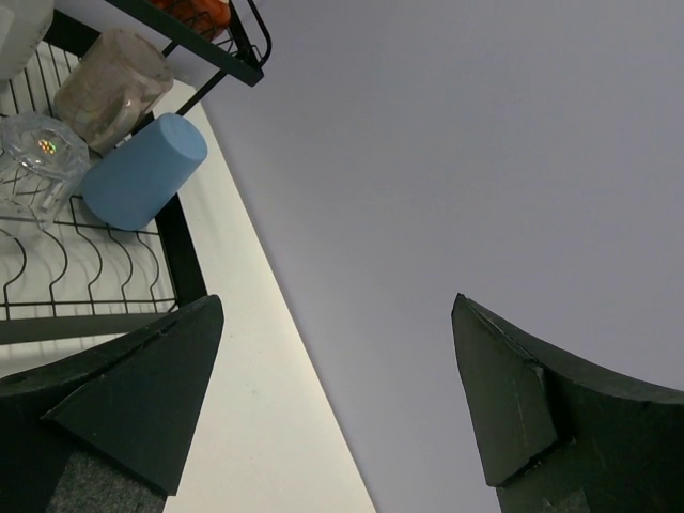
> In a vertically flipped version of this photo, is the blue tumbler on the left or right?
left
> Compared with the spot now at the image centre, does the blue tumbler slip out of the picture later or earlier when the camera turns right?
earlier
> To drag the dish rack @ (83, 278) toward the centre of the photo, which way should it be pulled, left or right?
right
